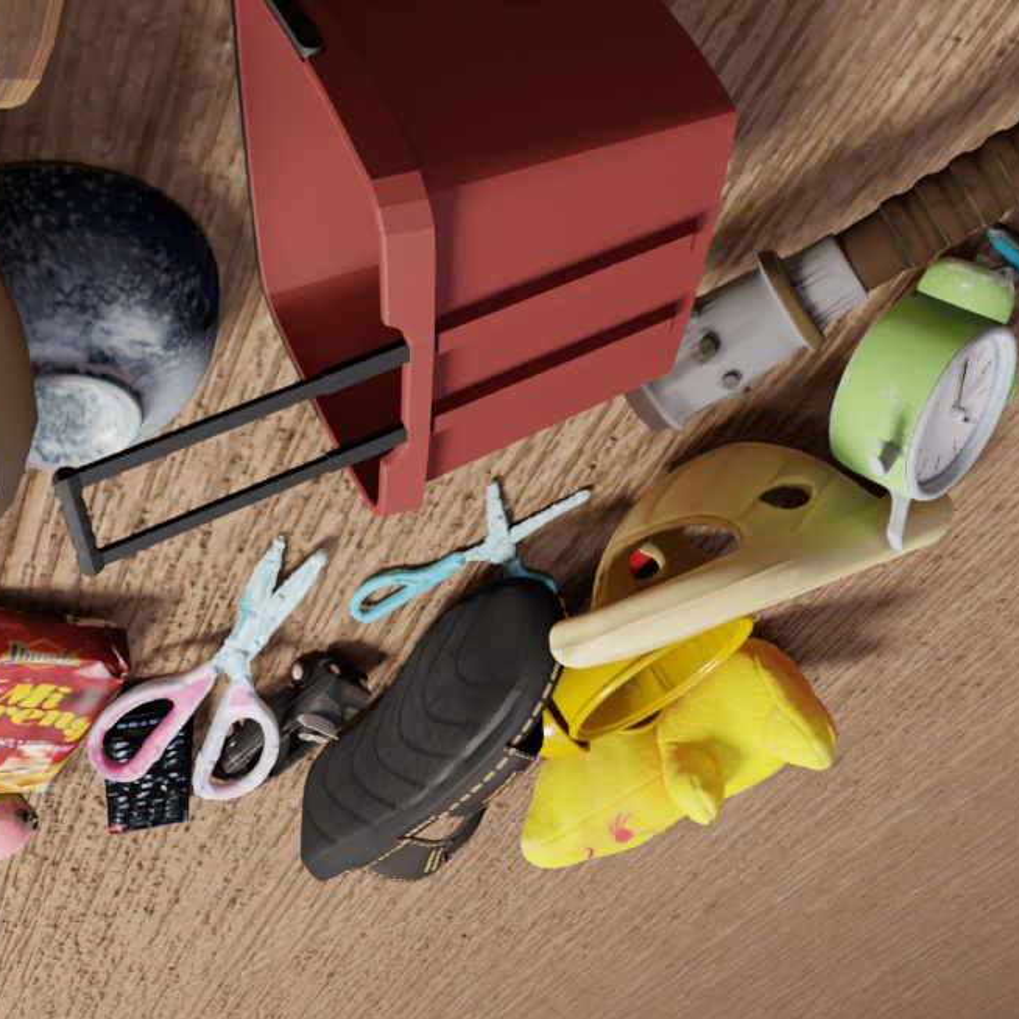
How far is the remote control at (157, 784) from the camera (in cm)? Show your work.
Edge pixels: (149, 701), (149, 828)
True size across the view ≈ 6.8 cm
Size in the image = 828 - 701 = 127 px
Focal length ≈ 1430 px
Depth = focal length * true size / size in the image = 1430 * 6.8 / 127 = 76.6 cm
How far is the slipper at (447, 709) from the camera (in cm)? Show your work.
Edge pixels: (559, 597), (318, 879)
True size across the view ≈ 19.2 cm
Size in the image = sqrt((559 - 318)^2 + (879 - 597)^2) = 371 px
Depth = focal length * true size / size in the image = 1430 * 19.2 / 371 = 74.0 cm
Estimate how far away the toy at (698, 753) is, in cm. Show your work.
Edge pixels: (524, 856), (810, 686)
True size across the view ≈ 20.0 cm
Size in the image = sqrt((810 - 524)^2 + (856 - 686)^2) = 333 px
Depth = focal length * true size / size in the image = 1430 * 20.0 / 333 = 85.9 cm
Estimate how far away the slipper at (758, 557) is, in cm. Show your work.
Edge pixels: (550, 651), (948, 499)
True size across the view ≈ 19.7 cm
Size in the image = sqrt((948 - 550)^2 + (651 - 499)^2) = 426 px
Depth = focal length * true size / size in the image = 1430 * 19.7 / 426 = 66.1 cm
